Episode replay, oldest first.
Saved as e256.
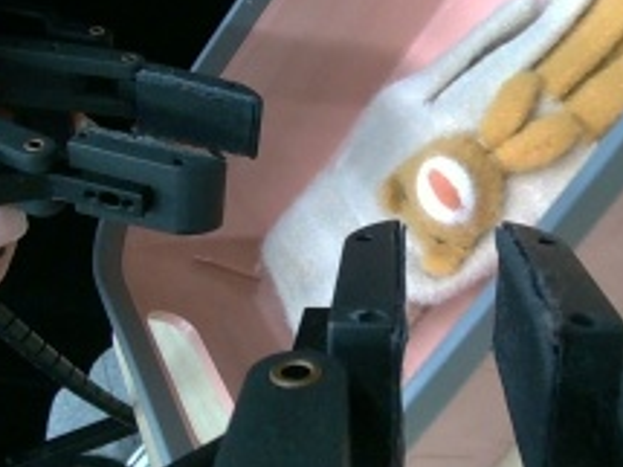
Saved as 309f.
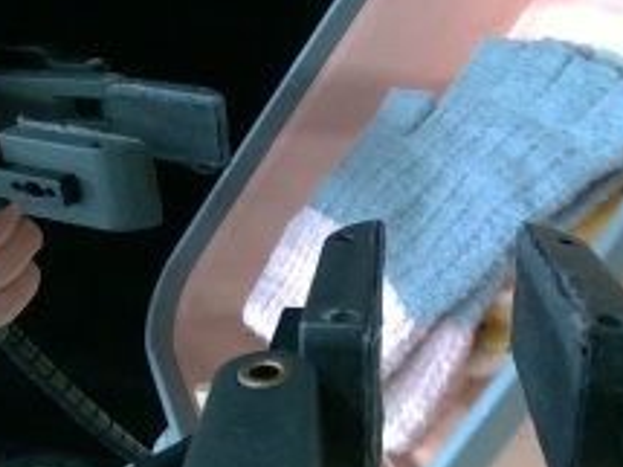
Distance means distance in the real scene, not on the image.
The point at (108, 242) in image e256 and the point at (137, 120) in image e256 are 0.09 metres apart.
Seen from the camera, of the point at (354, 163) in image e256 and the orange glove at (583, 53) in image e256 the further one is the point at (354, 163) in image e256.
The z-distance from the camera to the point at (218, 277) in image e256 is 0.33 metres.
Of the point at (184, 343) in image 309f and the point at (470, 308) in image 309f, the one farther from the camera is the point at (184, 343) in image 309f.
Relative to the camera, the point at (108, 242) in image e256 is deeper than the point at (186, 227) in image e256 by 0.12 metres.
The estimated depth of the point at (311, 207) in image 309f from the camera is 0.25 metres.
